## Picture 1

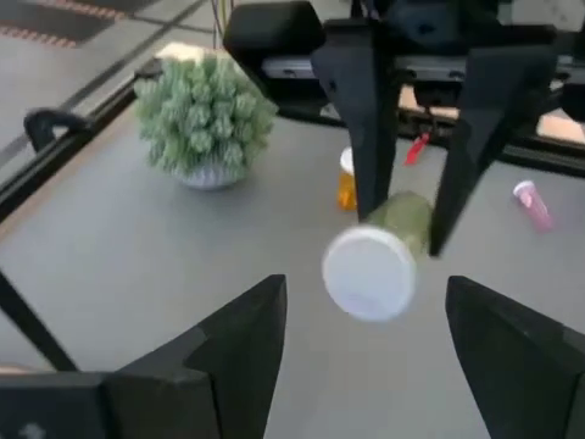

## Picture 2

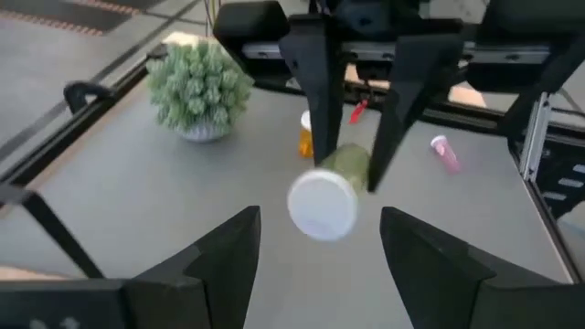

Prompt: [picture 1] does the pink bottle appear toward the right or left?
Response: right

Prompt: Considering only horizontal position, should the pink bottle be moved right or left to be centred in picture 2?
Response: left

